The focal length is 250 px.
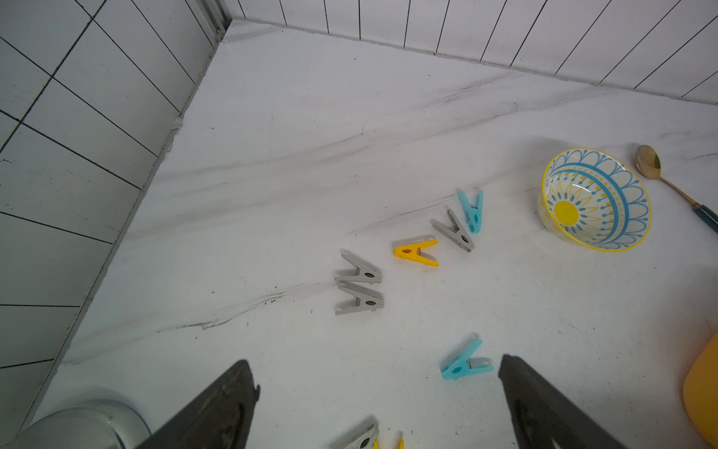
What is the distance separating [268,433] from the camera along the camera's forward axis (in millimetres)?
253

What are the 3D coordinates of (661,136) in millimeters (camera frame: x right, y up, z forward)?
(439, 126, 379)

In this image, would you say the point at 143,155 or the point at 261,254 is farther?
the point at 143,155

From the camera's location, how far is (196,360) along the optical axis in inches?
10.66

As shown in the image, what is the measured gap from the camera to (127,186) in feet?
1.170

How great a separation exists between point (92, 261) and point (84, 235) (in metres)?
0.036

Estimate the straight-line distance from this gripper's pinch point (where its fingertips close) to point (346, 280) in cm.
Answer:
20.2

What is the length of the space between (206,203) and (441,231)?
1.001ft

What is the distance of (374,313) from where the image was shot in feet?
0.954

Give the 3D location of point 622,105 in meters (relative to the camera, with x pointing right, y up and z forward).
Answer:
(0.394, 0.176, 0.392)

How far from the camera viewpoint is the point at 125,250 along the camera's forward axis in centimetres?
30.5

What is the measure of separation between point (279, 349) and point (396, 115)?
1.081ft

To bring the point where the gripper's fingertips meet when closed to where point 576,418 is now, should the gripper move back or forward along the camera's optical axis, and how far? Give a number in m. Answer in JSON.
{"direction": "back", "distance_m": 0.030}

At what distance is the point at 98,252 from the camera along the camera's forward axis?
334 mm

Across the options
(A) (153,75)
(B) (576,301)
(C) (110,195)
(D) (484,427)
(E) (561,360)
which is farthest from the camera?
(A) (153,75)

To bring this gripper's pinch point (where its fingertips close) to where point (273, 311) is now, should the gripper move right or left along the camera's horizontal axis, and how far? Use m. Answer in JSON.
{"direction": "left", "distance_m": 0.110}

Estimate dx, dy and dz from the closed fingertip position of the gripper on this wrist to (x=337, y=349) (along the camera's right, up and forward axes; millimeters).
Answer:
(-36, -78, 183)

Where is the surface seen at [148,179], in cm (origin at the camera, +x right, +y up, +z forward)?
(-33.8, 6.6, 38.3)

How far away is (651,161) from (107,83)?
0.728 metres

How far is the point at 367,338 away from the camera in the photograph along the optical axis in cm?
28.2

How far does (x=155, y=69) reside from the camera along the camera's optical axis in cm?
36.7

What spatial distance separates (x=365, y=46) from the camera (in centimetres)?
41.7

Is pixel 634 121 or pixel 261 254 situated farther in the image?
pixel 634 121

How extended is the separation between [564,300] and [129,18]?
2.092ft

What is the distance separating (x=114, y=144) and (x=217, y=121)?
127 mm

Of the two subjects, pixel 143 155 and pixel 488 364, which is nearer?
pixel 488 364

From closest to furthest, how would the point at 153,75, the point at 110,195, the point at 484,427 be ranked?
the point at 484,427 → the point at 110,195 → the point at 153,75
